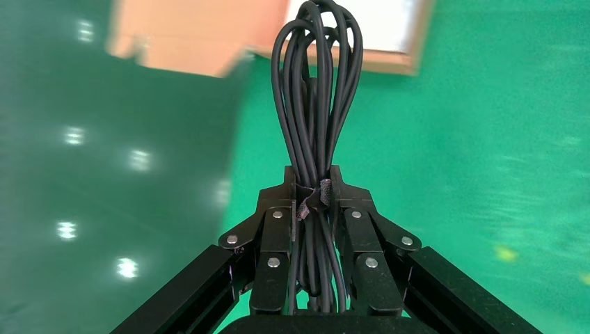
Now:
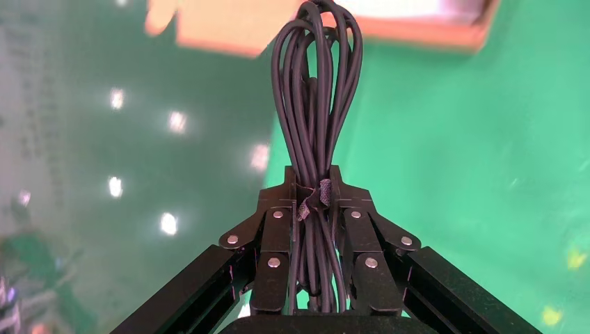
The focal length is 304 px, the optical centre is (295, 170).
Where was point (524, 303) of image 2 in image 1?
hidden
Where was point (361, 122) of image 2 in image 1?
hidden
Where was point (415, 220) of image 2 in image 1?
hidden
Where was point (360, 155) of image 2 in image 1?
hidden
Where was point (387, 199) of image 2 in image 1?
hidden
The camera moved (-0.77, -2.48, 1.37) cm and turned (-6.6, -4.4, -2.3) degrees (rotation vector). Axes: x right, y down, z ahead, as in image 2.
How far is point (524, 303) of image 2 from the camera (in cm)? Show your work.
In image 1: hidden, so can't triangulate
Depth ≈ 28.7 cm
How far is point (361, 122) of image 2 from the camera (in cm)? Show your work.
In image 1: hidden, so can't triangulate
Depth ≈ 33.4 cm
